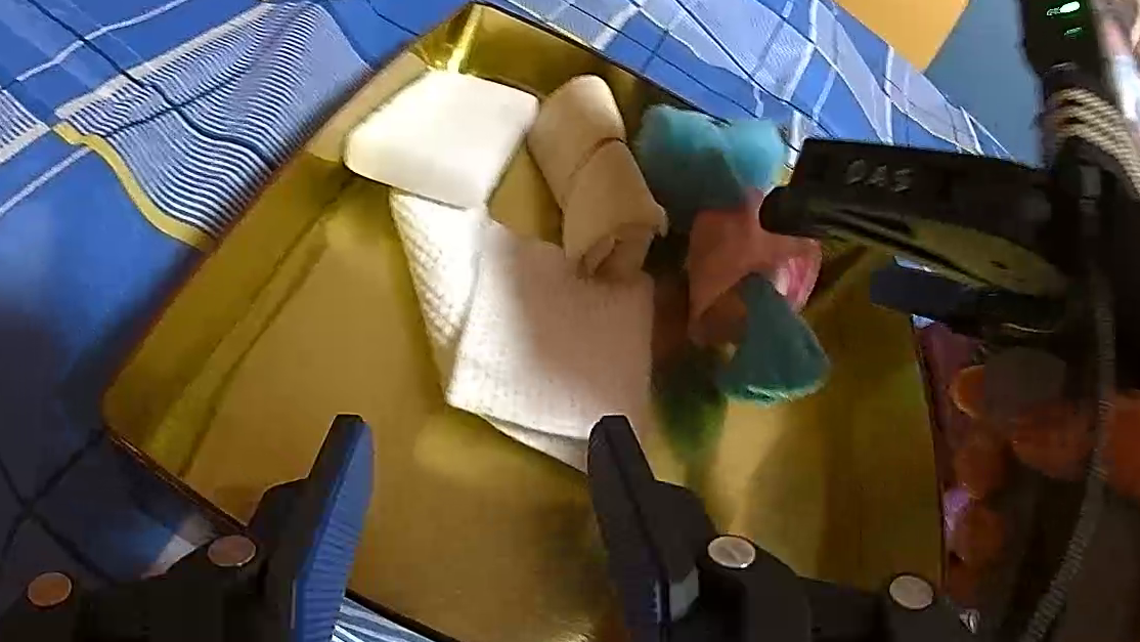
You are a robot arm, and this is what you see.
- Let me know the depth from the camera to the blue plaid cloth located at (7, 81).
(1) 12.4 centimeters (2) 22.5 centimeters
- (2) 22.5 centimeters
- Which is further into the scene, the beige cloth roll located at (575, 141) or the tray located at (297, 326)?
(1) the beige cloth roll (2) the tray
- (1) the beige cloth roll
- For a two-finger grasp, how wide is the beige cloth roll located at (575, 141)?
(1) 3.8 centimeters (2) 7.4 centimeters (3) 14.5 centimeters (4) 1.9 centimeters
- (1) 3.8 centimeters
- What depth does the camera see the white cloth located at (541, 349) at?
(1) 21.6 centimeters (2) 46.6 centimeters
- (1) 21.6 centimeters
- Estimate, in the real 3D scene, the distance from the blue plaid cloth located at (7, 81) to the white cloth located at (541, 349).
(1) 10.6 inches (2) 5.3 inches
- (1) 10.6 inches
